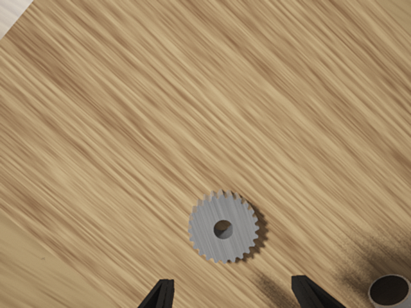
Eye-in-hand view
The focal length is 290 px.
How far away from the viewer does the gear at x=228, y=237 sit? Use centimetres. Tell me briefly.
17.6 cm, roughly.

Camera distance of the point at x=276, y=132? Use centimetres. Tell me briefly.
18.5 cm from the camera.

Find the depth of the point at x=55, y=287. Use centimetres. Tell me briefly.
The camera is 19.4 cm from the point at x=55, y=287.

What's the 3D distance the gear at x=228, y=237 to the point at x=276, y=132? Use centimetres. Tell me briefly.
Straight line: 7.2 cm.

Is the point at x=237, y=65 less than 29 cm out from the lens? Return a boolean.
true

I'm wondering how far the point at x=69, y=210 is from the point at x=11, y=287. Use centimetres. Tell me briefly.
That's roughly 6.6 cm.

